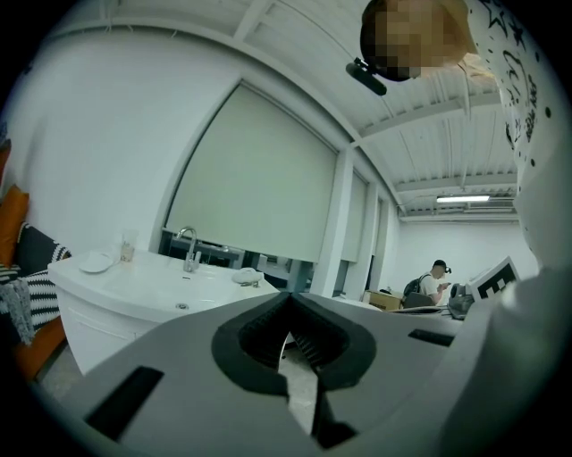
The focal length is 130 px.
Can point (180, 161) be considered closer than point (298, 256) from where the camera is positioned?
Yes

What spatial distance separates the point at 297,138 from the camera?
1.354 meters

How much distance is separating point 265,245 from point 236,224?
0.318 metres

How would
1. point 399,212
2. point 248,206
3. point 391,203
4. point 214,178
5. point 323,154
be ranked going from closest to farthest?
1. point 214,178
2. point 248,206
3. point 323,154
4. point 391,203
5. point 399,212

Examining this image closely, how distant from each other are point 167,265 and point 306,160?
5.123ft

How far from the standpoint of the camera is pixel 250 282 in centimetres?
77.0

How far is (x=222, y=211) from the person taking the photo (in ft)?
3.162

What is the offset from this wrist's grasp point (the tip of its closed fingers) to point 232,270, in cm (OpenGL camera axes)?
(-36.2, -23.2, -72.1)

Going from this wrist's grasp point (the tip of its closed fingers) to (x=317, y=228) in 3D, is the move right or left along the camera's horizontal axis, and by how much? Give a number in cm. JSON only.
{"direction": "right", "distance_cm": 35.8}

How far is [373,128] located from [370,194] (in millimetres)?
1183

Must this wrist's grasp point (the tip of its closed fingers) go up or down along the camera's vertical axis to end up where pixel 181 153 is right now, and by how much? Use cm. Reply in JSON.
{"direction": "up", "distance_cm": 50.5}

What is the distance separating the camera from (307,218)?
1.449 metres

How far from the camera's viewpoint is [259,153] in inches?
44.04

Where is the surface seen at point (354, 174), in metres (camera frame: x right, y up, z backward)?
(1.155, 0.895, -2.065)

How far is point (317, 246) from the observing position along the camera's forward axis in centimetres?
155.5

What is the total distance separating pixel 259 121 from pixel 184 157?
795 mm

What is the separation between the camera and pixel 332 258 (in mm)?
1475

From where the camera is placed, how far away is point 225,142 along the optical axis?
0.943 m

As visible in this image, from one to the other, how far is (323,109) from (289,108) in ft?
1.491

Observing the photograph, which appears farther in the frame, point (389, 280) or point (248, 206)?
point (389, 280)

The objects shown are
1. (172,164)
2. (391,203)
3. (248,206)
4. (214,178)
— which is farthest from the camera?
(391,203)

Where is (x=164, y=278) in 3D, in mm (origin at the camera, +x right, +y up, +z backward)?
(-587, -253, -495)

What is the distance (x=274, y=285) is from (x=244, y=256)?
29.74 inches

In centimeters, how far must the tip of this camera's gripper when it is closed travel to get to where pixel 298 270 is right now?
175.6

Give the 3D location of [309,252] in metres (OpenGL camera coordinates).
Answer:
(0.261, -0.285, -1.485)

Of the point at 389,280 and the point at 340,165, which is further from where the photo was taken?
the point at 389,280

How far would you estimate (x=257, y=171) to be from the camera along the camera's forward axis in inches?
43.99
